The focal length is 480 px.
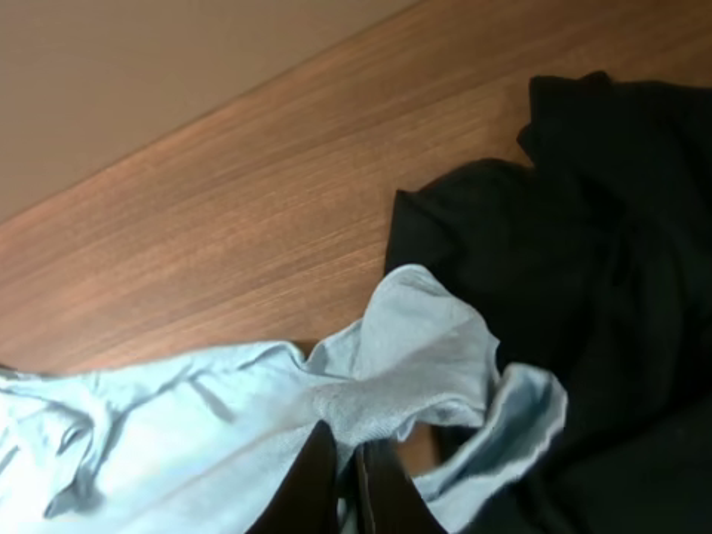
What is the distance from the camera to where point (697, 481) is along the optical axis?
0.300m

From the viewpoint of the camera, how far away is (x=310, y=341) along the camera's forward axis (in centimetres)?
42.1

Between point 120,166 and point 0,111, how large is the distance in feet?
0.425

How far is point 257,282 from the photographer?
45.7cm

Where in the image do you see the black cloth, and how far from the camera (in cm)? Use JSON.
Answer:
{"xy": [675, 254], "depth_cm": 33.5}

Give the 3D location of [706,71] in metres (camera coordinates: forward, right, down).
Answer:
(0.396, 0.287, -0.160)

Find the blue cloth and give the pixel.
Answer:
[410,364]

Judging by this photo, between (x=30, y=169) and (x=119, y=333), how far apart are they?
22.9 cm

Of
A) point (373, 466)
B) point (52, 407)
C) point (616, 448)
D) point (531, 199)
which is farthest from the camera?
point (52, 407)

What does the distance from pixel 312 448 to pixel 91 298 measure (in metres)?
0.518

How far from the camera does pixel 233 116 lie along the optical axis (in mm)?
537

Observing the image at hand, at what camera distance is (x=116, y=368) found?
47.3 centimetres

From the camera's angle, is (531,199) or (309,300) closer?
(531,199)

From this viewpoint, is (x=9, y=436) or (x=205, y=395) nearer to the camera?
(x=205, y=395)

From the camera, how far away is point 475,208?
0.406 m

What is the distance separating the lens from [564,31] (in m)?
0.446

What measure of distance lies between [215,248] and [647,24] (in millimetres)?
448

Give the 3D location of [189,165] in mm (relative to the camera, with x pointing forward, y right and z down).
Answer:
(534, -187, -114)

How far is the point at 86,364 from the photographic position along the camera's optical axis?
1.597 feet
